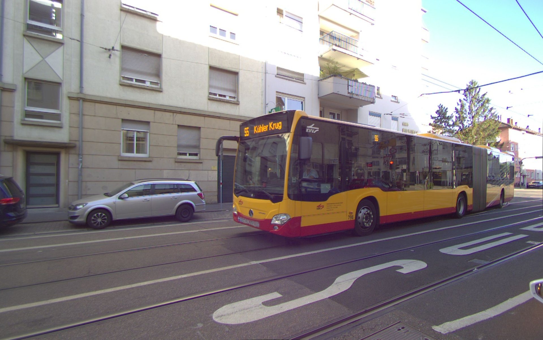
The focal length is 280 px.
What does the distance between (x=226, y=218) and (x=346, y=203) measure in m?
5.08

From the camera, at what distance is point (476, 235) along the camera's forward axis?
280 inches

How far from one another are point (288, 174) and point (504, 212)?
1020 cm

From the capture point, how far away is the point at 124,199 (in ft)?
30.1

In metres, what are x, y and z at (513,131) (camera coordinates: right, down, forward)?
(52.02, -8.55, 60.35)

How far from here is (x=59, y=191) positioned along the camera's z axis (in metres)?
11.3

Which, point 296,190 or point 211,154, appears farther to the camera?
point 211,154

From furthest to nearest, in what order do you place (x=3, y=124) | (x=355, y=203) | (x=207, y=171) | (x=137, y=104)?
(x=207, y=171), (x=137, y=104), (x=3, y=124), (x=355, y=203)

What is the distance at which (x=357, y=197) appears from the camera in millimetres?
6963

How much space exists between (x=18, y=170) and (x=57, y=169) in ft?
3.85

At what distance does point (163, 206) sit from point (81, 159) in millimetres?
4935

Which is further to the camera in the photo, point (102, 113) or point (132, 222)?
point (102, 113)

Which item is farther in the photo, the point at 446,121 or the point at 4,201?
the point at 446,121

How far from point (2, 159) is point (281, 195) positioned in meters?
11.0

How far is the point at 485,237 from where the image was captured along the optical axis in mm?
6863

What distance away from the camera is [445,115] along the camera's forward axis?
5804 cm

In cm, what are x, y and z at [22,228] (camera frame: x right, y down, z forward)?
(-745, 161, 827)

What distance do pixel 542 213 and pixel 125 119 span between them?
18.6m

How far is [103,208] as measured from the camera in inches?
349

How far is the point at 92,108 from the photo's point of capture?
11976 millimetres

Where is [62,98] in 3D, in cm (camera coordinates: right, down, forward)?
(-867, -289, 1142)

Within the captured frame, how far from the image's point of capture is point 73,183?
11.6m

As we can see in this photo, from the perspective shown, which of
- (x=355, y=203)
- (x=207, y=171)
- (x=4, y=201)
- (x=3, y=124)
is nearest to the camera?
(x=355, y=203)
